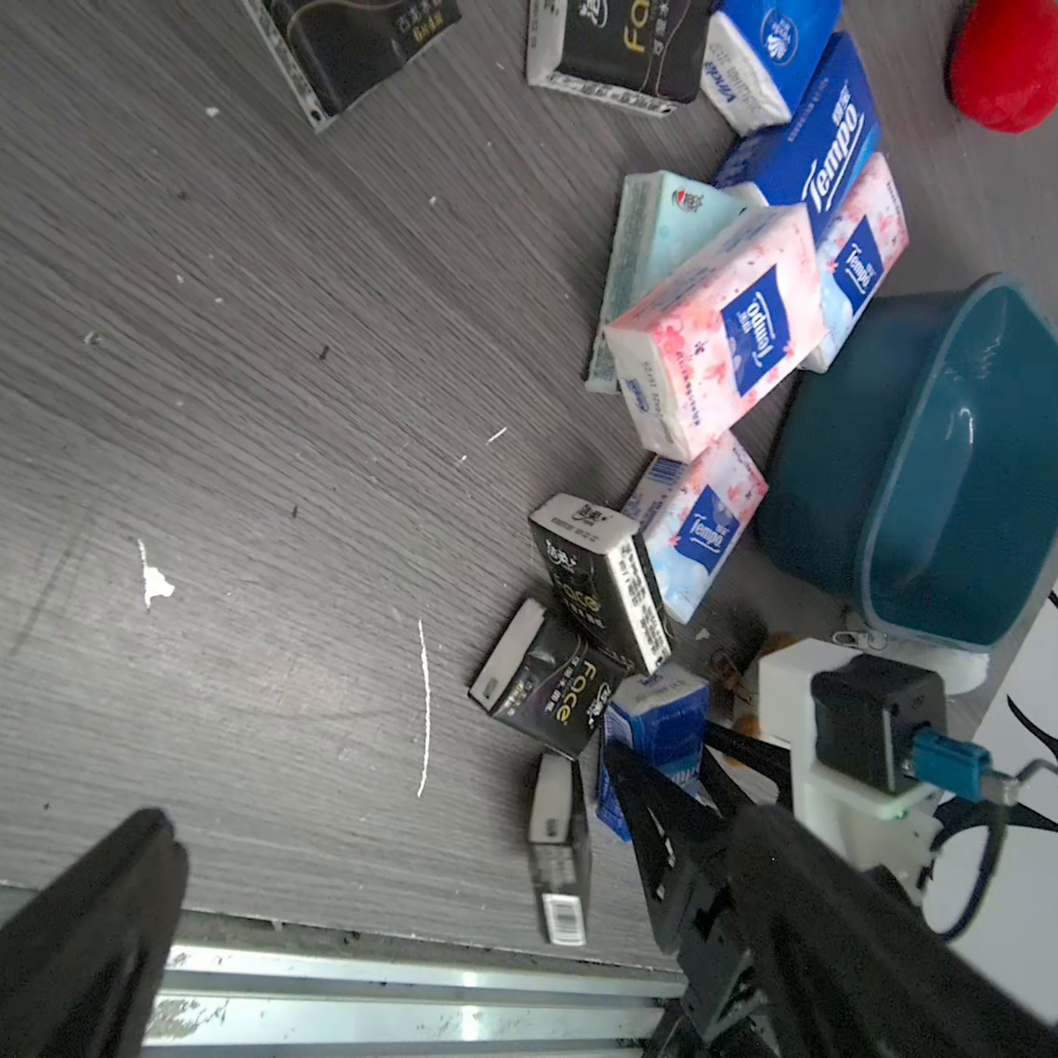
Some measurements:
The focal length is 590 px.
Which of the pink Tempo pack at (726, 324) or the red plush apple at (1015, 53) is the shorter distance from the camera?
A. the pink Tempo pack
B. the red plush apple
A
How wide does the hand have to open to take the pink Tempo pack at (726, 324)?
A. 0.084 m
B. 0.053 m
B
